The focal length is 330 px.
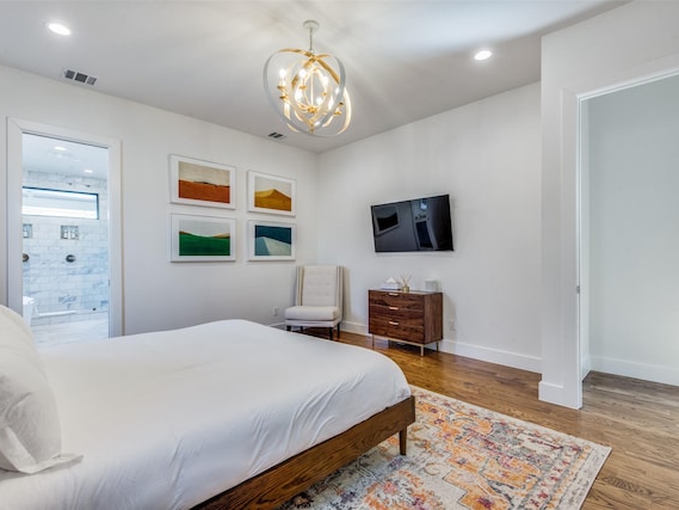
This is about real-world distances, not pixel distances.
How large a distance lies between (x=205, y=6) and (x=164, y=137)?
77.8 inches

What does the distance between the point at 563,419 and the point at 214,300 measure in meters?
3.70

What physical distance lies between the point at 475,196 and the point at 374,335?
205 cm

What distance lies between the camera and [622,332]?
330cm

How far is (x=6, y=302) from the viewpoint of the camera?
111 inches

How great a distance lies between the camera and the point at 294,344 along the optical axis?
217cm

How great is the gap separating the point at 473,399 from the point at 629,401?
119 centimetres

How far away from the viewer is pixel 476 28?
8.22ft

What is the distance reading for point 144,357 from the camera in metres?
1.88

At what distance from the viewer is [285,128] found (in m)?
4.42

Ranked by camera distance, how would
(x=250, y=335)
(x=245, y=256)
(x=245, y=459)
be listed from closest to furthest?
(x=245, y=459)
(x=250, y=335)
(x=245, y=256)

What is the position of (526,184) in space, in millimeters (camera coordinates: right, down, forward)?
(1875, -709, 3431)

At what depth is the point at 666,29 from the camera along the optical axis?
2.24 meters

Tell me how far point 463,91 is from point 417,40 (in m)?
1.14

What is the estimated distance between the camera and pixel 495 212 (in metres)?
3.65

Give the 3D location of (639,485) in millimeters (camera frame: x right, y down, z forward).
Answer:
(1503, 1160, 1740)

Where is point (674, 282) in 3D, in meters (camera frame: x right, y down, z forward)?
(2.95, 0.24, 3.06)

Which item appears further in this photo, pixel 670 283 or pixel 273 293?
pixel 273 293

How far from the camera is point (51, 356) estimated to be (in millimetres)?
1867

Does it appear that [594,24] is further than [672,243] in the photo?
No

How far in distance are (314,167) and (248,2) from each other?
11.0 feet

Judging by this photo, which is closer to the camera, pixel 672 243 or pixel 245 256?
pixel 672 243

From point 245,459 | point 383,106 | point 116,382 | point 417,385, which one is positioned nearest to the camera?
point 245,459
